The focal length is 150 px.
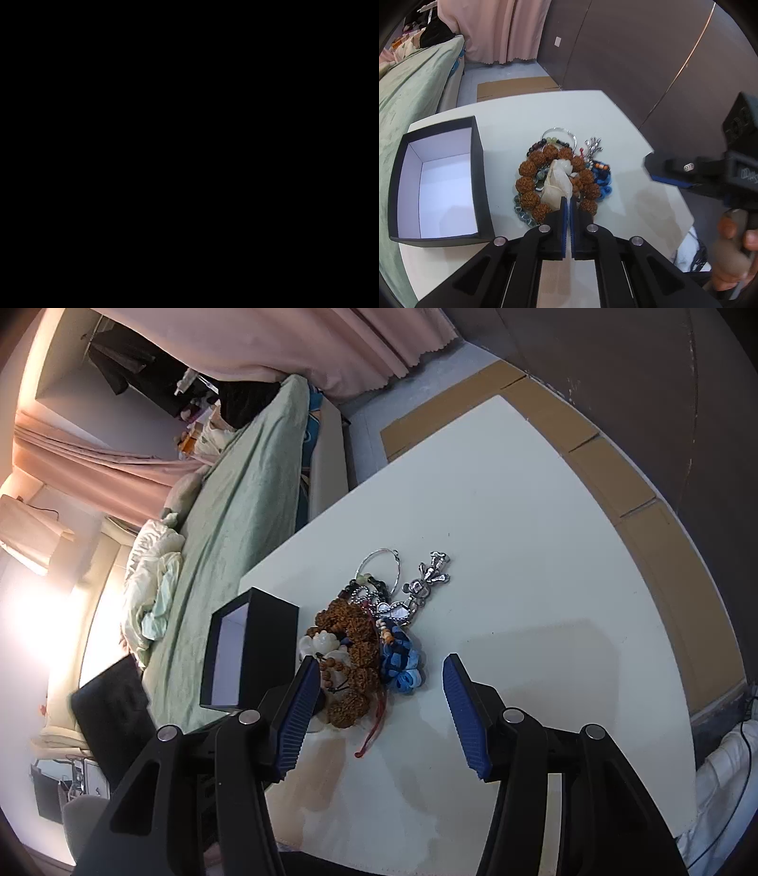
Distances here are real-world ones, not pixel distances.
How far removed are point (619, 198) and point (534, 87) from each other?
1.146 metres

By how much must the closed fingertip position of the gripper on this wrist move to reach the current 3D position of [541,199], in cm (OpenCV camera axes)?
(-2.5, 0.0, 0.2)

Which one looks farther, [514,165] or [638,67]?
[638,67]

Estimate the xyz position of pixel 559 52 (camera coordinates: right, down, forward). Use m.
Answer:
(-0.073, -0.928, 0.977)

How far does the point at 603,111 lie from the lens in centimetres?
28.1

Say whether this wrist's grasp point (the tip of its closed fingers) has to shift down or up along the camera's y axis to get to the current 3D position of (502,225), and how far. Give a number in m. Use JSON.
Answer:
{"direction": "down", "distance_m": 0.030}

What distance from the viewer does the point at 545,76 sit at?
120.4cm

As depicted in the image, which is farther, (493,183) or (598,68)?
(598,68)

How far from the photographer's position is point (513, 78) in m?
1.079

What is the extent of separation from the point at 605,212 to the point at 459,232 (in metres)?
0.171

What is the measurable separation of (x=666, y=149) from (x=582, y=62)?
0.748 meters

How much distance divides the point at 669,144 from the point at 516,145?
60.0 centimetres

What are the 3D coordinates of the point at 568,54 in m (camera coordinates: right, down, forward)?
(-0.002, -0.831, 0.901)

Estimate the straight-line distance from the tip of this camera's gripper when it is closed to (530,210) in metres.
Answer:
0.041

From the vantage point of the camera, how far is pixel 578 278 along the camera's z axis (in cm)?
11.5

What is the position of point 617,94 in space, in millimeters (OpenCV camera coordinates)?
(258, -356, 679)

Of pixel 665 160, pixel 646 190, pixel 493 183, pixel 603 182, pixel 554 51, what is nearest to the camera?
pixel 665 160

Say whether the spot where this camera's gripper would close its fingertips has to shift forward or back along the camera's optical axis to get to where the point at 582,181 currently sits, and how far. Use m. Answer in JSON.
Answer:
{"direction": "forward", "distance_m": 0.021}

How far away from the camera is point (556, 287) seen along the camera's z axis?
0.105 m

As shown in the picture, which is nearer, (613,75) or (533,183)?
(533,183)

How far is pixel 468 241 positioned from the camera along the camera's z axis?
78 mm

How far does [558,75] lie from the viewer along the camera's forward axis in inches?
43.34

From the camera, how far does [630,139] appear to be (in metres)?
0.256

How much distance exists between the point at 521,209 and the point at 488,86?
4.007 feet

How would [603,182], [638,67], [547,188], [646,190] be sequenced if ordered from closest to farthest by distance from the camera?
[547,188], [603,182], [646,190], [638,67]

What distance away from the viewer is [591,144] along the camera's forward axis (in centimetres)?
22.0

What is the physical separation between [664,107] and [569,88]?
760 millimetres
